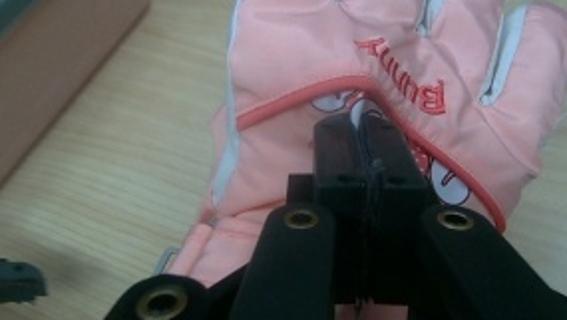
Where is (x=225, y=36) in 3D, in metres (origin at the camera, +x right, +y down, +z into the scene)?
(-0.044, -0.095, 0.329)

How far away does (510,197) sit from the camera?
0.123m

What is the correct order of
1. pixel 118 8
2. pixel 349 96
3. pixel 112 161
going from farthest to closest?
pixel 118 8 → pixel 112 161 → pixel 349 96

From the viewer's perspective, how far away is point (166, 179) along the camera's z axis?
0.890ft

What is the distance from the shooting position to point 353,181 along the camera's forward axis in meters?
0.079

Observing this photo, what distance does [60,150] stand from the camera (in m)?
0.304

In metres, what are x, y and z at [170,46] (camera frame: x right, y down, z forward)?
(-0.087, -0.089, 0.337)

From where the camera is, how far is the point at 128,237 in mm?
256

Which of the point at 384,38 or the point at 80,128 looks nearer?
the point at 384,38

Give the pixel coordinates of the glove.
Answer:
(367, 14)

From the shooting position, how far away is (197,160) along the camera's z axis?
274mm

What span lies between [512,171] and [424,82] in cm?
3.6

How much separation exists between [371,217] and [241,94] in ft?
0.202

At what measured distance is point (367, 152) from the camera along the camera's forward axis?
0.092 m

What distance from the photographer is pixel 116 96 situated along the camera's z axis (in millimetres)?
321

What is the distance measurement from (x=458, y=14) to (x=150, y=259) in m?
0.198

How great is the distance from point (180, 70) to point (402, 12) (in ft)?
0.734

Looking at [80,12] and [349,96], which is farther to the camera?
[80,12]
